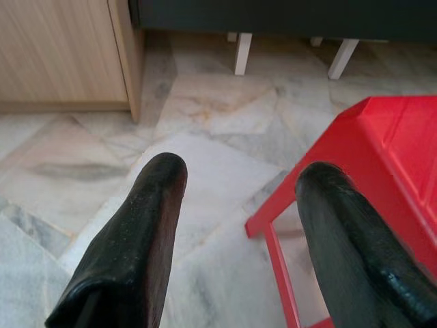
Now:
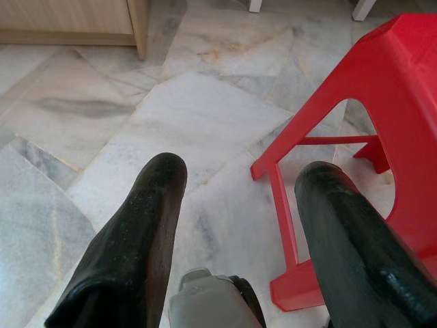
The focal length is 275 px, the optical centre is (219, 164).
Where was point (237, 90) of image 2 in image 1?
[227, 148]
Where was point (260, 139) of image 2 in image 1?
[253, 196]
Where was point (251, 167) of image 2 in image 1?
[246, 224]
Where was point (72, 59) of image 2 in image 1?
[68, 125]
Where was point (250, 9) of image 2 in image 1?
[236, 73]
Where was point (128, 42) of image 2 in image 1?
[122, 106]
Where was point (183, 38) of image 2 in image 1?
[174, 101]
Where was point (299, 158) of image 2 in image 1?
[294, 214]
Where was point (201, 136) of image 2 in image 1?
[194, 195]
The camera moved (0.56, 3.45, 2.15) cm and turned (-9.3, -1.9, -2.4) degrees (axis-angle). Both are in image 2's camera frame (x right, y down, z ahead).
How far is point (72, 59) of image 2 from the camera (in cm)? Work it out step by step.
In image 1: (68, 125)
Lens distortion: small
With the camera's turn undone = (68, 125) rotated by (9.3, 1.9, 2.4) degrees = (77, 73)
Shift in y = 73 - 59 = 14 px
Pixels from centre = 73 - 164 = -91 px
Depth = (focal length * move down - pixels from centre * move ahead) / shift = (275 * 3.45 - (-91) * 2.15) / 14 = (948.75 - (-195.65)) / 14 = 1144.4 / 14 = 81.7 cm
